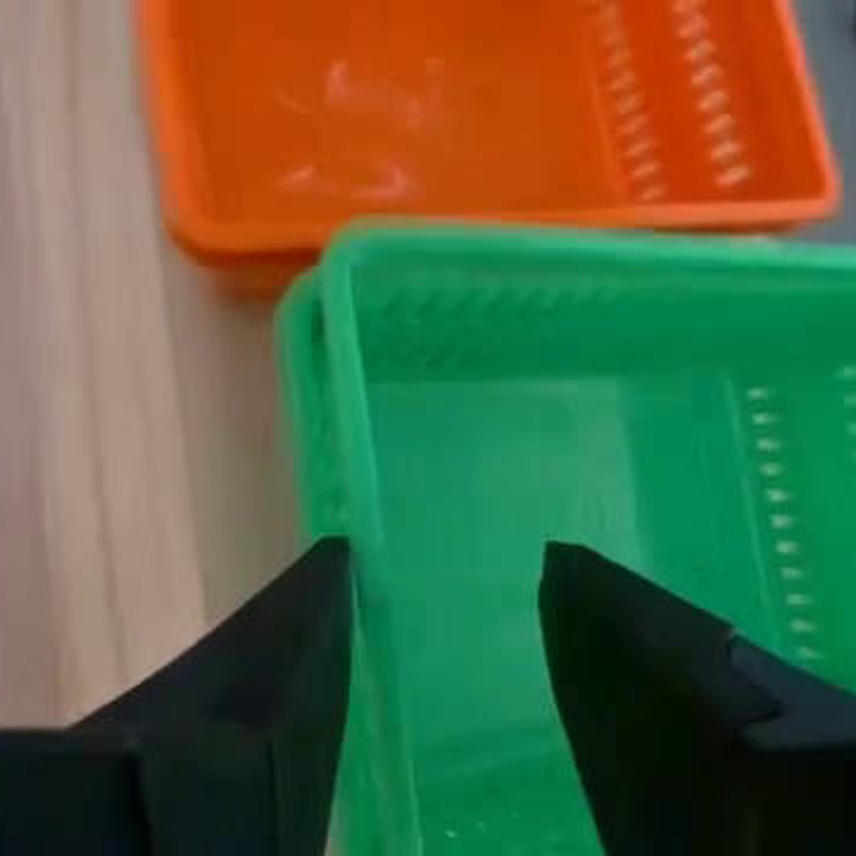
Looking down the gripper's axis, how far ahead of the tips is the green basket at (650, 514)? 108mm
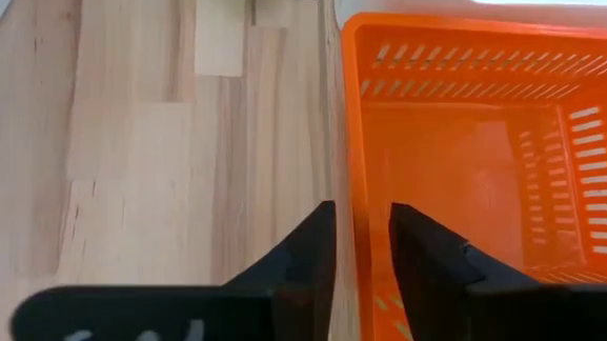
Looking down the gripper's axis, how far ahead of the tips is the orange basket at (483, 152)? 88mm
